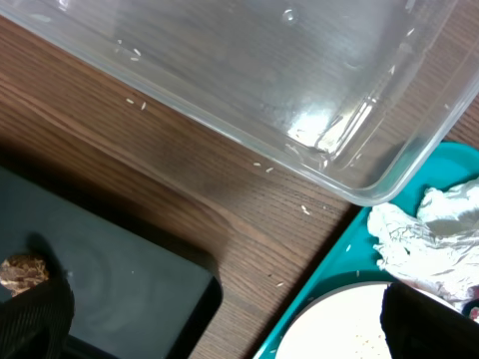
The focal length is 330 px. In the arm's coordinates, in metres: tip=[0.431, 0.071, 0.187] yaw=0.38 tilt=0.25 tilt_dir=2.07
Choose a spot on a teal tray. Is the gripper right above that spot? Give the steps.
Teal tray: pixel (457, 164)
Going straight down, the gripper lands at: (233, 173)
Error right in the picture ≈ 0.184 m
Error up in the picture ≈ 0.013 m
Picture right, in the arm's axes = (cos(yaw), sin(yaw)) = (cos(0.38), sin(0.38)) = (0.929, 0.371)
Picture up, in the arm's axes = (-sin(yaw), cos(yaw)) = (-0.371, 0.929)
Move = error right × picture right + error up × picture up = 0.184 × (0.929, 0.371) + 0.013 × (-0.371, 0.929) = (0.166, 0.080) m
Target = tip + move = (0.431, 0.071) + (0.166, 0.080) = (0.597, 0.151) m
Length of the move = √(0.166² + 0.080²) = 0.184 m
Lined up (within 0.02 m)? 0.184 ≥ 0.02, so no
